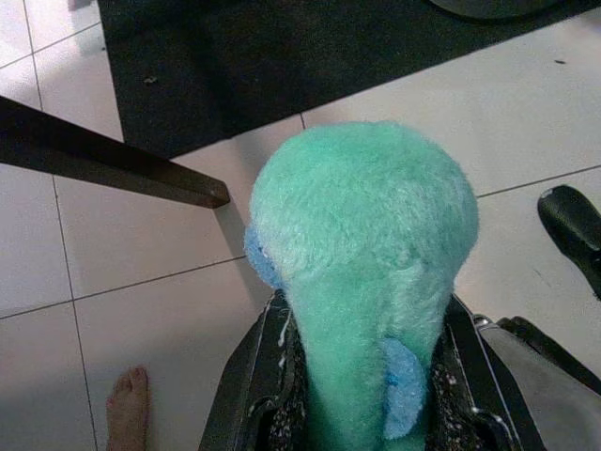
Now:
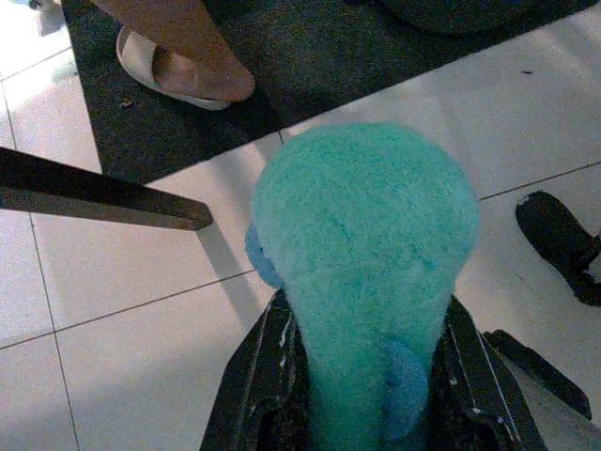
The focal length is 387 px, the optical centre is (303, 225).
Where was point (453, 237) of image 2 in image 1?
on the gripper
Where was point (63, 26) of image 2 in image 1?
[93, 2]
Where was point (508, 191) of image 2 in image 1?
[530, 183]
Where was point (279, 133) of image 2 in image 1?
[301, 116]
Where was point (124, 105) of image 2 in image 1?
[149, 82]
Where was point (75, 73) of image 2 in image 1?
[103, 48]
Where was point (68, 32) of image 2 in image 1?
[97, 7]
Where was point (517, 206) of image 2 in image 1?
[539, 199]
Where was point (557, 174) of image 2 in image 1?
[583, 168]
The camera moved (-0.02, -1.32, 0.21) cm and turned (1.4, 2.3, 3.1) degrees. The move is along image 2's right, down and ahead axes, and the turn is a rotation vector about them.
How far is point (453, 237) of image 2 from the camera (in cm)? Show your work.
Match in image 1: it moves with the camera, so can't triangulate
Depth ≈ 8.0 cm
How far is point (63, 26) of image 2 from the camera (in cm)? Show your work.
Match in image 1: (93, 2)
Lens distortion: small
Corrected for the turn = (93, 2) rotated by (-1.4, -2.3, -3.1) degrees = (64, 22)
Disparity in y = 22 - 26 = -4 px, too small to triangulate
Depth ≈ 83.6 cm
